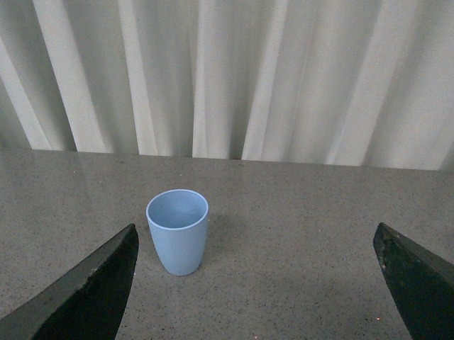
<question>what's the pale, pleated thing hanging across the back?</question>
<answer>It's a whitish curtain.</answer>
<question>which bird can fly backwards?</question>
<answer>Hummingbirds can fly backwards.</answer>
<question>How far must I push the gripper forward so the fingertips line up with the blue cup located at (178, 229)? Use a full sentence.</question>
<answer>The fingertips would draw even with the blue cup located at (178, 229) after a forward move of 17.6 centimetres.</answer>
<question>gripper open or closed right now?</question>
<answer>Open</answer>
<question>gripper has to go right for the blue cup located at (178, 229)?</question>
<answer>no</answer>
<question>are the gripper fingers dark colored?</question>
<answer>Yes, they're black</answer>
